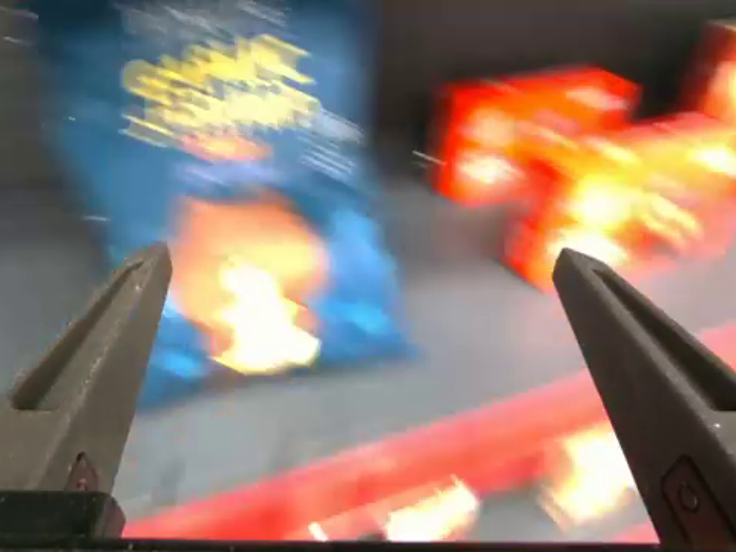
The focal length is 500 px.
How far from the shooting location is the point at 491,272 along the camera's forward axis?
1.530 feet

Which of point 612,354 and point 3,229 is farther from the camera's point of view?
point 3,229

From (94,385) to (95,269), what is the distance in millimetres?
383

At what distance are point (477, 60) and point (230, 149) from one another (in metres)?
0.340

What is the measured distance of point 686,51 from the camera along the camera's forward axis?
0.591m

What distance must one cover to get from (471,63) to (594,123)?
0.475 ft

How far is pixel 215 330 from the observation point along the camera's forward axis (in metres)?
0.293

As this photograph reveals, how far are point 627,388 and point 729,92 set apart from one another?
573 mm

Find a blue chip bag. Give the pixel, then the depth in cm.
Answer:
(232, 200), 29.3 cm

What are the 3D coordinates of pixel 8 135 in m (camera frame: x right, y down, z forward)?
(-0.294, -0.115, 0.385)

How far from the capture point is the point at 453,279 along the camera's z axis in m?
0.454

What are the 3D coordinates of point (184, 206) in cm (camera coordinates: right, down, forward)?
(-10.6, -4.0, 28.2)

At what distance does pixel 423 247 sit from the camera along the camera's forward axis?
1.597ft

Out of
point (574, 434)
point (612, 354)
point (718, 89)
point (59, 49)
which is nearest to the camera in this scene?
point (612, 354)

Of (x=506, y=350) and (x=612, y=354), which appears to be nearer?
(x=612, y=354)

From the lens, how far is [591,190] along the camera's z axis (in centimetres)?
41.2

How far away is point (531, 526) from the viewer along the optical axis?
0.319 meters

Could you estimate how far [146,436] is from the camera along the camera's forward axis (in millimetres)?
305
